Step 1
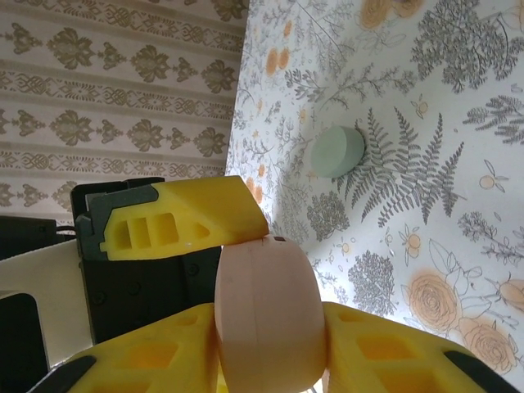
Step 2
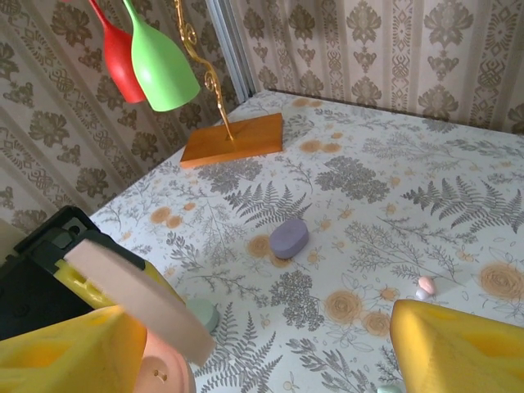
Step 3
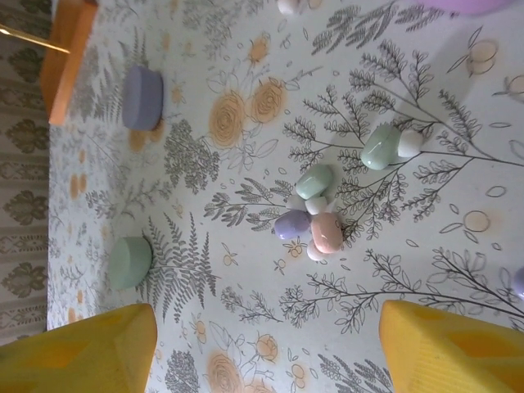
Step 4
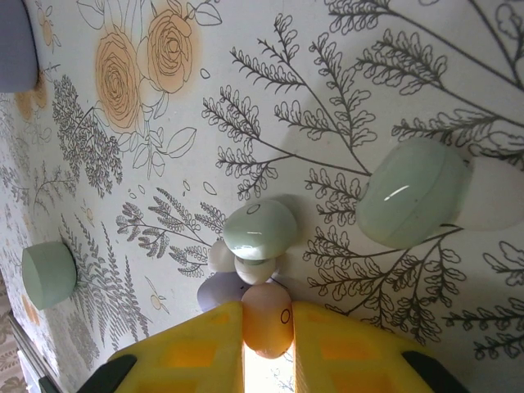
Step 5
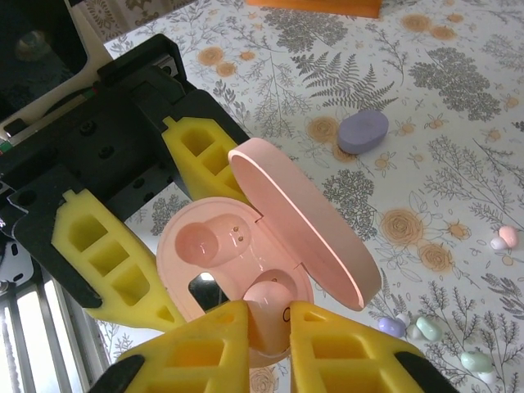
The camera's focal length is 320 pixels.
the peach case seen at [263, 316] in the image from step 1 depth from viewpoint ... 74 millimetres
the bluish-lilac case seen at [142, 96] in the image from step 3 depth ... 286 millimetres
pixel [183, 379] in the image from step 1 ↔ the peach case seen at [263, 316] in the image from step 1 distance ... 23 millimetres
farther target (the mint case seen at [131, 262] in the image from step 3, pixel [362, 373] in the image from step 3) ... the mint case seen at [131, 262] in the image from step 3
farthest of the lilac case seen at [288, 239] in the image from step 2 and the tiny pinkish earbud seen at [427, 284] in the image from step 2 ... the lilac case
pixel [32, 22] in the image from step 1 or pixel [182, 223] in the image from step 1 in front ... pixel [182, 223] in the image from step 1
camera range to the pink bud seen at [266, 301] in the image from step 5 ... 86 millimetres
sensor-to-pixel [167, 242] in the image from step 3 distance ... 295 millimetres
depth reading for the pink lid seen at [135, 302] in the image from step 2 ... 83 millimetres
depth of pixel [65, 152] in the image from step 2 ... 640 millimetres
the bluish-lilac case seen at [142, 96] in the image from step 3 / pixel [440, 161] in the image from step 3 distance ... 249 millimetres
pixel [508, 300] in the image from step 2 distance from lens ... 328 millimetres
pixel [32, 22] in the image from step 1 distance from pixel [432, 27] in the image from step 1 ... 620 millimetres
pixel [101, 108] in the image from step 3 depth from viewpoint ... 414 millimetres
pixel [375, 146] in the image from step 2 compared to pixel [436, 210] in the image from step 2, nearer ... pixel [436, 210] in the image from step 2
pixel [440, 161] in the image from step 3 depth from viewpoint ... 139 millimetres
